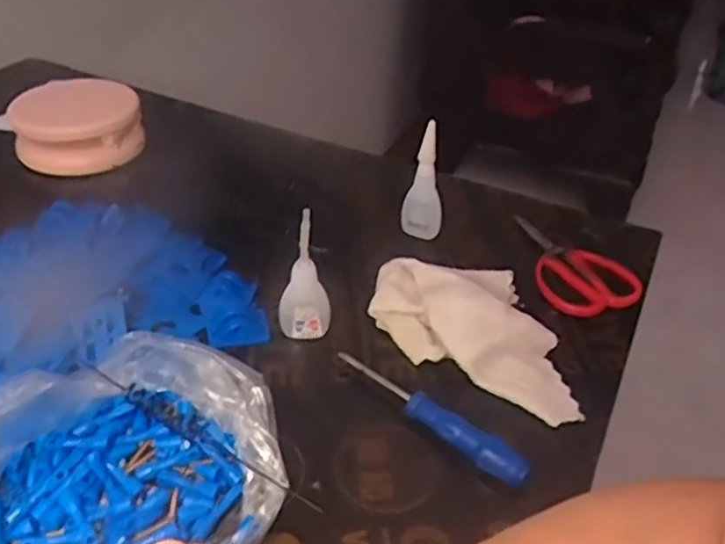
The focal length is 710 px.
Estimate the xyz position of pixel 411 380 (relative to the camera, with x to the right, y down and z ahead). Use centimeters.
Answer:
(3.4, 7.6, 49.0)

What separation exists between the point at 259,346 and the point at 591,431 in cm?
23.8

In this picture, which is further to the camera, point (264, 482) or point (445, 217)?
point (445, 217)

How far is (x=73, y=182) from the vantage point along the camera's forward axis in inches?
27.40

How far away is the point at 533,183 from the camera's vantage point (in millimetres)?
2125

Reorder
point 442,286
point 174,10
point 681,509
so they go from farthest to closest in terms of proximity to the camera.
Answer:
point 174,10
point 442,286
point 681,509

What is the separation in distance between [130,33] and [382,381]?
191.7 centimetres

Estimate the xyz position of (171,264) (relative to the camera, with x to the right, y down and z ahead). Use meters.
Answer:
(-0.150, -0.006, 0.561)

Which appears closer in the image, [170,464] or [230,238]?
[170,464]

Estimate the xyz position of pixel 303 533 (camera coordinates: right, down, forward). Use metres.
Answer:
(-0.033, 0.146, 0.399)

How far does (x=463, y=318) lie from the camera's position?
1.632 ft

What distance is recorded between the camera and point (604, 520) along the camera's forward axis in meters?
0.336

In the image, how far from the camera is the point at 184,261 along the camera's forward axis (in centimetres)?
56.3

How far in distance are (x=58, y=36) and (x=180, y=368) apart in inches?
78.05

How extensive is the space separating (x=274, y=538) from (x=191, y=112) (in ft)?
1.693

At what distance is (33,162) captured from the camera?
27.29 inches

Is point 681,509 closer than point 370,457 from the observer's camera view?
Yes

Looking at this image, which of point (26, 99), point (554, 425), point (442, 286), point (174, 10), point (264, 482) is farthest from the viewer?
point (174, 10)

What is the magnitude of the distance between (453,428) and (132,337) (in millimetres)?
208

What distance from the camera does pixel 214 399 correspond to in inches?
16.44

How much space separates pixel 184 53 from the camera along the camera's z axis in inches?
83.26

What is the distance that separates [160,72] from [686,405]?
176.9 cm

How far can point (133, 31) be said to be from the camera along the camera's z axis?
82.13 inches
